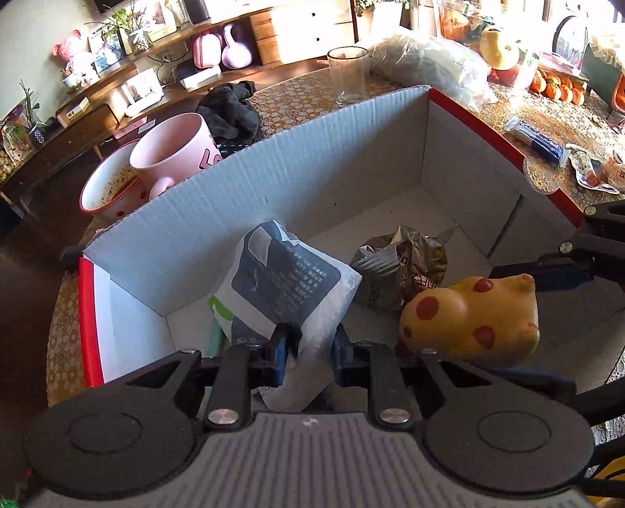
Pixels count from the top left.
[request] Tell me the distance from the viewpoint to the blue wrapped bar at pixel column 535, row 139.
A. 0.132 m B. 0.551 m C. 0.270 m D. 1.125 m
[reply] C
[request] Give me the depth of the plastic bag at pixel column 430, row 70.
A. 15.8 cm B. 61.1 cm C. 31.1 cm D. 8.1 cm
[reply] C
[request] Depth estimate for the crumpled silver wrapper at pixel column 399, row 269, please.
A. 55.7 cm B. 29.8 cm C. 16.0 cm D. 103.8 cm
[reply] C
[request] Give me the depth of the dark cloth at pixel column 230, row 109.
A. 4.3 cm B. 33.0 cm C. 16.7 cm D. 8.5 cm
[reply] B
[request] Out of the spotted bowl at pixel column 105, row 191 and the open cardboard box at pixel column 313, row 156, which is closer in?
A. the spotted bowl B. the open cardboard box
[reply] B
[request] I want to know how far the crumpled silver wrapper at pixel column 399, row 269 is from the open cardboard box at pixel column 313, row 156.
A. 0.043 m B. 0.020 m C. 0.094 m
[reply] C
